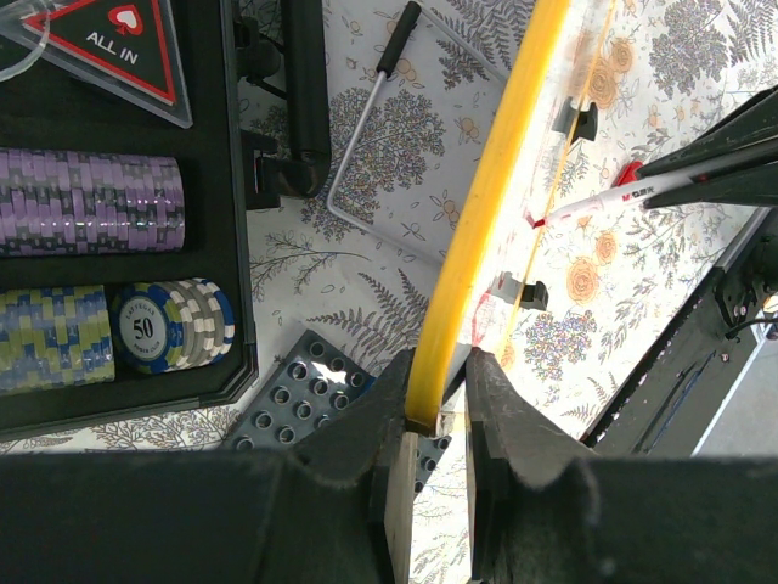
Which one is the hand closer to, the black case at 41,110 or the marker at 629,195?
Between the black case at 41,110 and the marker at 629,195, the closer to the fingers is the marker.
